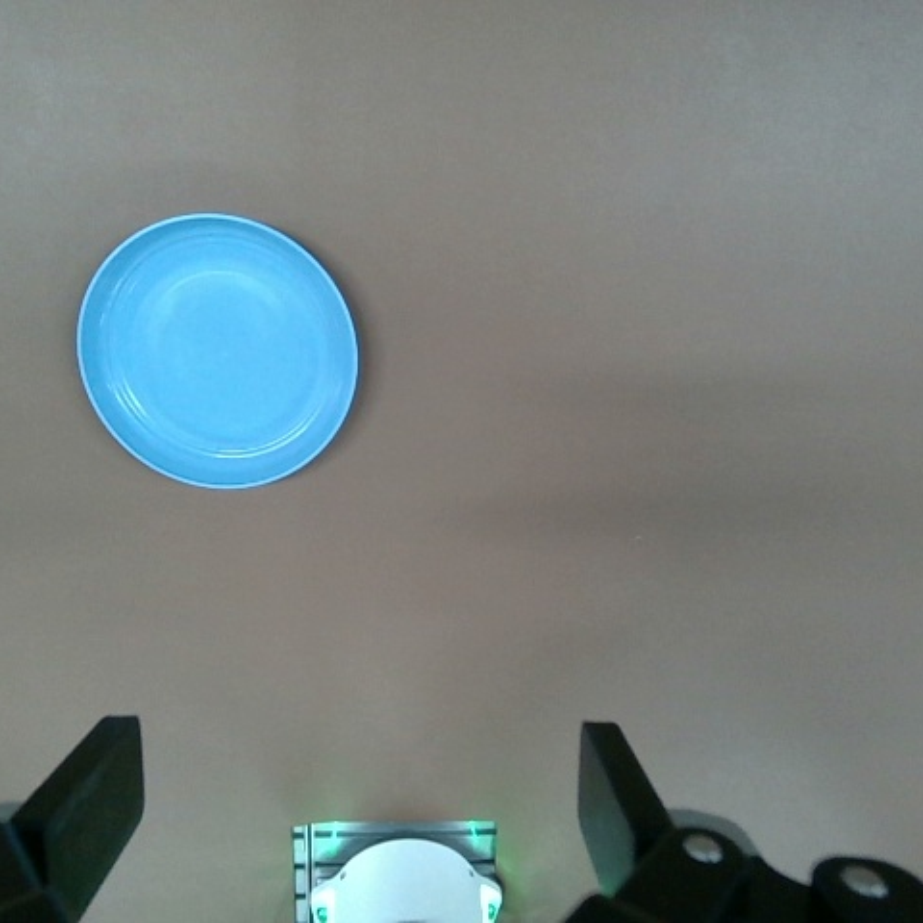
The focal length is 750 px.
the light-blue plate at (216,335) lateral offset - 132 mm left
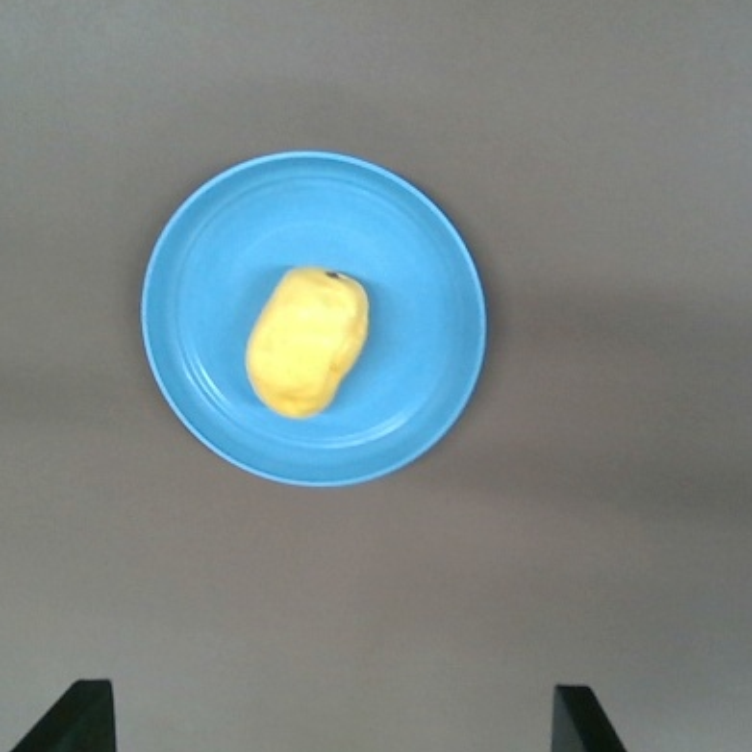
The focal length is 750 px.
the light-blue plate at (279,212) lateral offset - 49 mm left
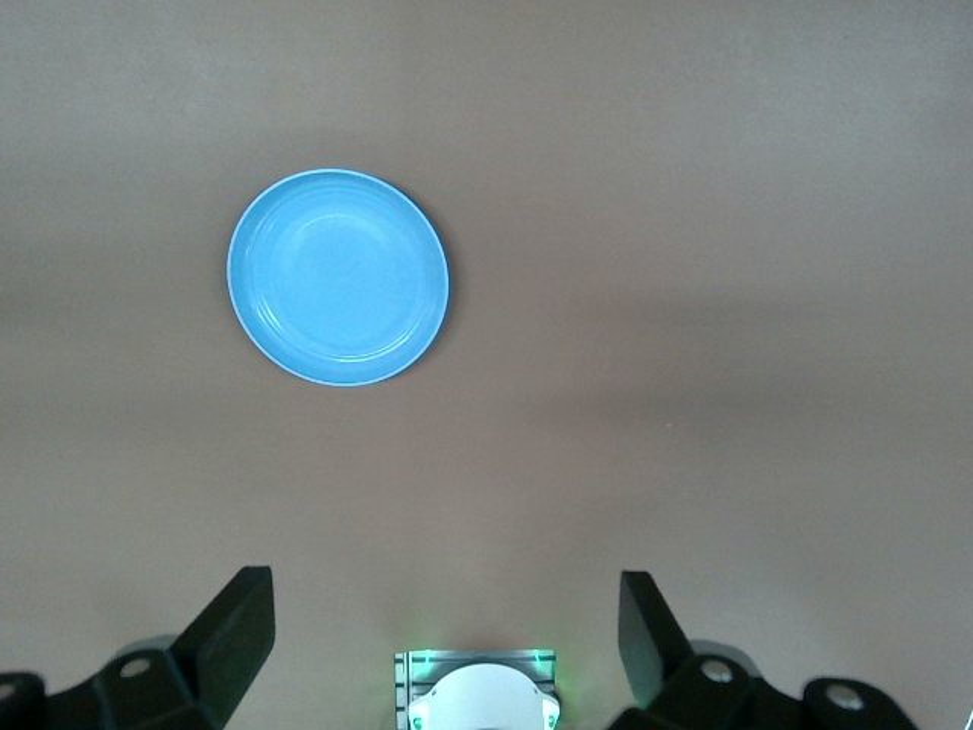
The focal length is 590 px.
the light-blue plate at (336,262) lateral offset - 128 mm left
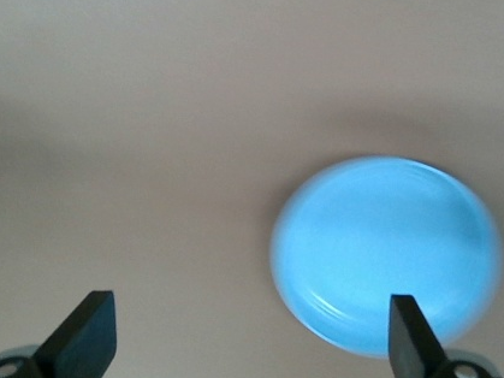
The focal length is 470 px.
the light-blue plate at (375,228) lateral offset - 98 mm right
